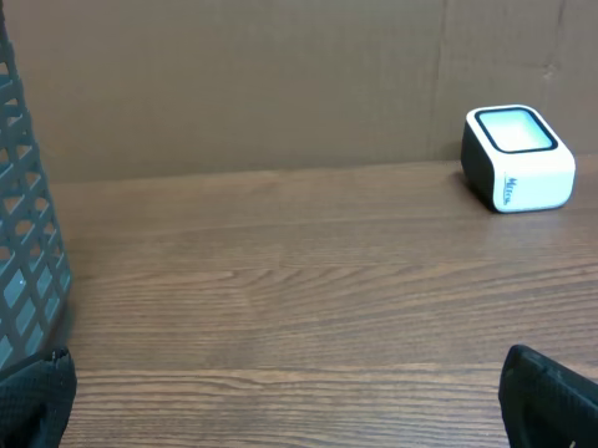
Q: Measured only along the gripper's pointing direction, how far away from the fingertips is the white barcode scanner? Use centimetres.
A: 35.5
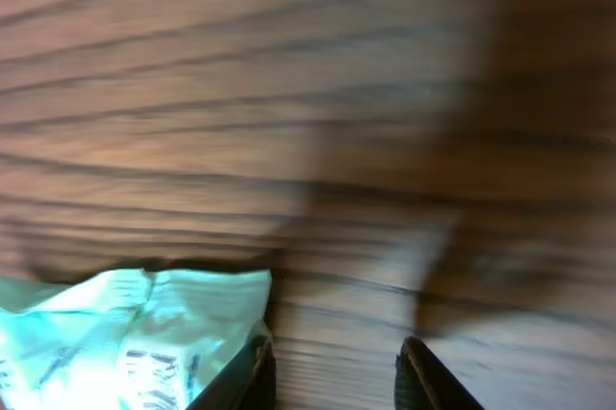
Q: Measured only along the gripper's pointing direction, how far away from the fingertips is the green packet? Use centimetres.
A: 1.0
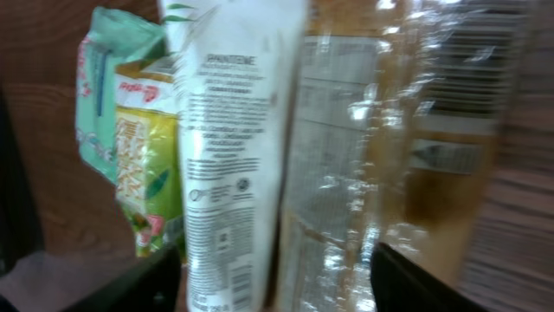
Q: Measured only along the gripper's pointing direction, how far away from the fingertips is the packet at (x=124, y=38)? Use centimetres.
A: 13.6
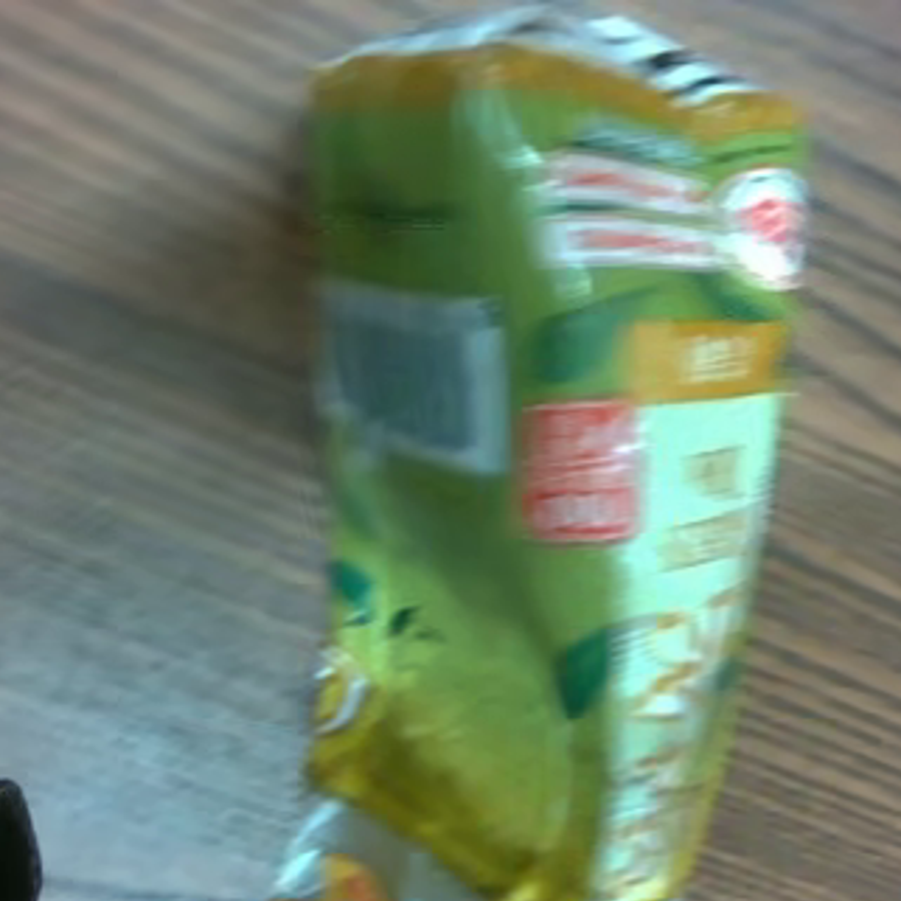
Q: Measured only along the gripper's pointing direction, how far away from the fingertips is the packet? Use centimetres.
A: 2.4
